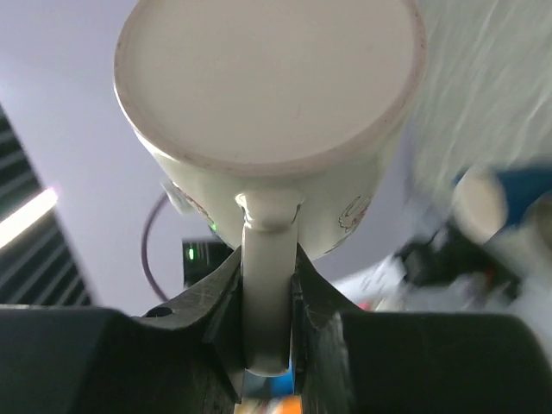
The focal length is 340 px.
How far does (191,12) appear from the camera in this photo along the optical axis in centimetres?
11.1

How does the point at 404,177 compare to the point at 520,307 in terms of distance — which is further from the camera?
the point at 404,177

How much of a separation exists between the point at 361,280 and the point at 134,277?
1.960 feet

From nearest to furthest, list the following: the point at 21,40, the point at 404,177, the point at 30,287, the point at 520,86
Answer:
1. the point at 520,86
2. the point at 21,40
3. the point at 404,177
4. the point at 30,287

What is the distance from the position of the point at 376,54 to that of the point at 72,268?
316.3 centimetres

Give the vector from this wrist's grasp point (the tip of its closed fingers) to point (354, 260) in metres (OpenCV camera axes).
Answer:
(0.205, 0.137, 0.799)

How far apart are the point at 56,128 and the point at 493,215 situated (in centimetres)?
81.4

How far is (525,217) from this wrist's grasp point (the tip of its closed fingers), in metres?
0.353

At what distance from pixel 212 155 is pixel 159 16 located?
5.6 centimetres

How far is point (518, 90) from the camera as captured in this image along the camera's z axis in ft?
1.482

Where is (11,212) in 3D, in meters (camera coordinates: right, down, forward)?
(-1.791, 0.048, 2.209)

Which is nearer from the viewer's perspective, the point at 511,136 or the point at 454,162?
the point at 511,136

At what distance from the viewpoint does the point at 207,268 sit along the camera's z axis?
1.252ft

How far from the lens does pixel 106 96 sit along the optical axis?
0.697 meters

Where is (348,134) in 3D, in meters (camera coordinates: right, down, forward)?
(0.018, -0.020, 0.094)

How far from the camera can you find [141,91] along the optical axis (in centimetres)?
10.3

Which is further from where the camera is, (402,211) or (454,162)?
(402,211)

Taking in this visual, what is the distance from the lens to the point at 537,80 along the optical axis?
419mm

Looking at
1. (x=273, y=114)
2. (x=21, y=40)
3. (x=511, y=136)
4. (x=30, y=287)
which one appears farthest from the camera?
(x=30, y=287)

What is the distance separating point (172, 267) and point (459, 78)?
76.9cm

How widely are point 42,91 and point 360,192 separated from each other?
79.5 centimetres

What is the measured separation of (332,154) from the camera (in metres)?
0.093

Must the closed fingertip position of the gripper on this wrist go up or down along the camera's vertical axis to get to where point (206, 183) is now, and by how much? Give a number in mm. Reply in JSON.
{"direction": "up", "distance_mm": 25}

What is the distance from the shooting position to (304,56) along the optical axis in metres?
0.103

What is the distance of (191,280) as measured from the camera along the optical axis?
1.238ft

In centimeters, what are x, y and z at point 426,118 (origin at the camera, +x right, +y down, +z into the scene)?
(30.7, -18.5, 72.0)

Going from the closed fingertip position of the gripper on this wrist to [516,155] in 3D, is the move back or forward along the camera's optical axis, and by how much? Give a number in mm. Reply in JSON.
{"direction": "forward", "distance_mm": 332}
